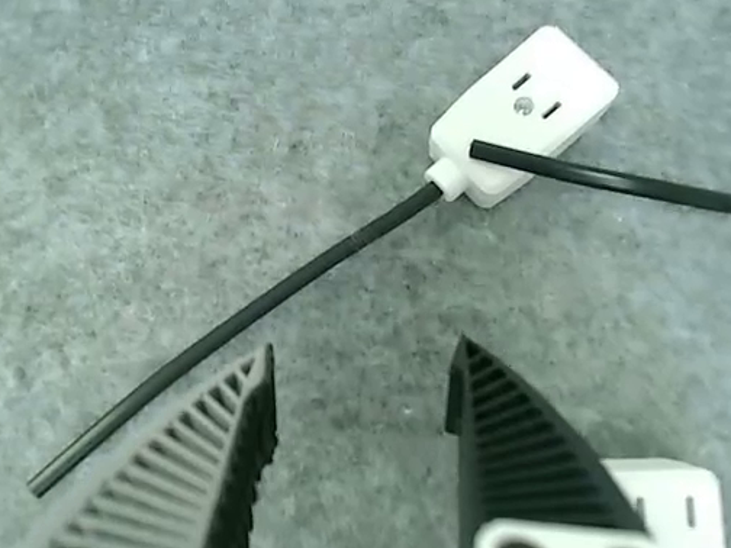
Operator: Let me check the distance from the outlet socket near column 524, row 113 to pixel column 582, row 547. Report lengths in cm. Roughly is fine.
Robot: The distance is about 13cm.
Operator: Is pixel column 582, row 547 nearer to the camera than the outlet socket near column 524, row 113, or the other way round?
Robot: It looks like pixel column 582, row 547 is nearer.
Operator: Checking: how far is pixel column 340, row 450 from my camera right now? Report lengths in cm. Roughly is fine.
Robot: Pixel column 340, row 450 sits about 17cm away.
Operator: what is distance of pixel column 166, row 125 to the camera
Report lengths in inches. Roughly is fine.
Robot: Its depth is about 8in.
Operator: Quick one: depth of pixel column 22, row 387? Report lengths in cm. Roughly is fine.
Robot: It's 17cm away.
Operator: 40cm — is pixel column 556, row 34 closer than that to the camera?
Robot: yes
